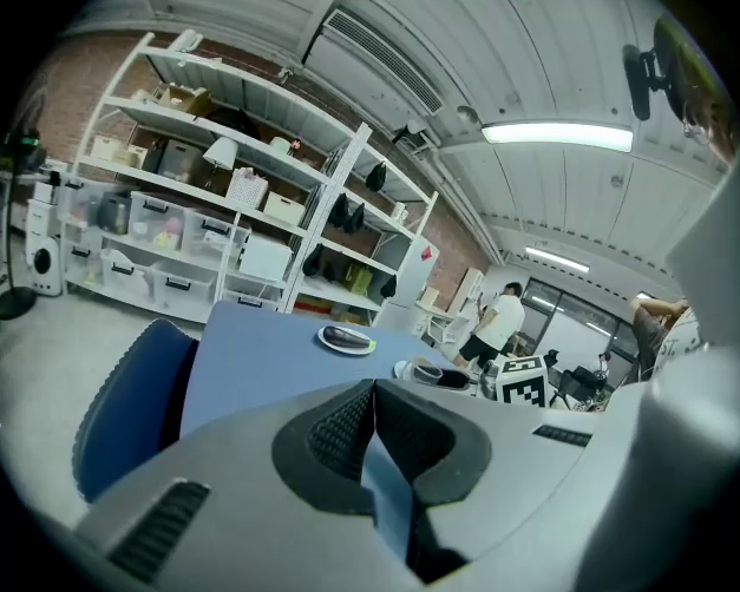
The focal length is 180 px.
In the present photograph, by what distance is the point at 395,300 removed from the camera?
2028mm

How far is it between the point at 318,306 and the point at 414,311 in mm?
1302

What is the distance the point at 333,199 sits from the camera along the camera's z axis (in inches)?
46.92

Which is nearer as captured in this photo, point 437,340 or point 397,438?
point 397,438

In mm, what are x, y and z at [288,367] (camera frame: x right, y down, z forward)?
(-148, 131, 298)

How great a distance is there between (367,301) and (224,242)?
4.475 ft

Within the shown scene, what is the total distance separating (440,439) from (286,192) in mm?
1960

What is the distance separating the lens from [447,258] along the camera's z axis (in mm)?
3243

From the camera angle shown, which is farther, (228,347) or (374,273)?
(374,273)

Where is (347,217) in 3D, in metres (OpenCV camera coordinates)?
(-0.166, -0.583, 1.253)

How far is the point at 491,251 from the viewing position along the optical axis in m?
3.58

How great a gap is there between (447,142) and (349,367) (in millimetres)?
2568

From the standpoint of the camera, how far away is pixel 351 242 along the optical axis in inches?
81.12

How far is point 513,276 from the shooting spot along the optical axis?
3.95 metres

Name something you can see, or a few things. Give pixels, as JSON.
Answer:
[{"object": "person", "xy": [499, 322]}]

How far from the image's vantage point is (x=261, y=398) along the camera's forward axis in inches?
8.29

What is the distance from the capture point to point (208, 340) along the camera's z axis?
243 mm

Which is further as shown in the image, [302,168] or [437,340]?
[437,340]
